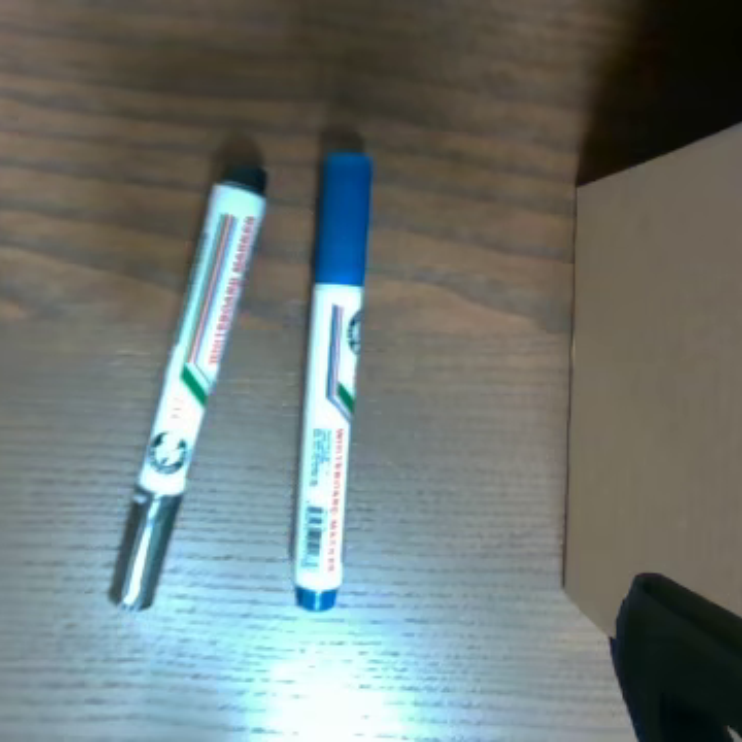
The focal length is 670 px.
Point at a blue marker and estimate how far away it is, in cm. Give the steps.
Position in the image: (349, 167)
Endpoints: (315, 609), (347, 153)
Size in the image = √((347 - 315)² + (609 - 153)²) = 457 px
True size ≈ 13.8 cm
Distance = focal length × true size / size in the image = 670 × 13.8 / 457 = 20.2 cm
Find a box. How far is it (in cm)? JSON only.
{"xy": [716, 229], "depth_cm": 14.3}
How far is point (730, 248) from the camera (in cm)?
13.8
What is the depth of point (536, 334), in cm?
21.6
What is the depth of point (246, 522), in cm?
21.9
